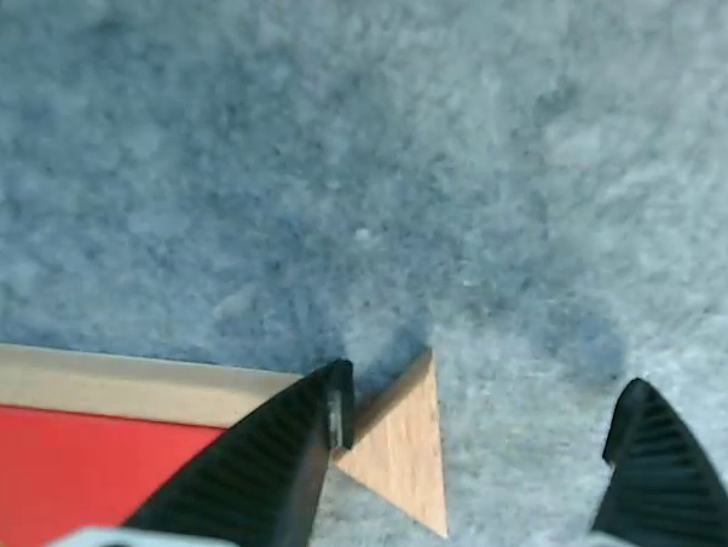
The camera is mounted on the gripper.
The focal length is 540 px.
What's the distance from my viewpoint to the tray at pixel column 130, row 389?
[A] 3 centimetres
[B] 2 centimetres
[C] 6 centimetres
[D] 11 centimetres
[D]
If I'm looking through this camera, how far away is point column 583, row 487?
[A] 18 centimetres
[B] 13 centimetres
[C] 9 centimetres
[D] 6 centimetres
[B]
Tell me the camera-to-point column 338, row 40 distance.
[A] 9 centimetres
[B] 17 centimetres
[A]
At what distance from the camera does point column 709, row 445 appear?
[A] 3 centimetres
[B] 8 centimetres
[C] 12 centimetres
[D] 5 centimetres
[C]
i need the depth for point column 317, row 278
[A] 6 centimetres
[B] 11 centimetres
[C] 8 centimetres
[B]
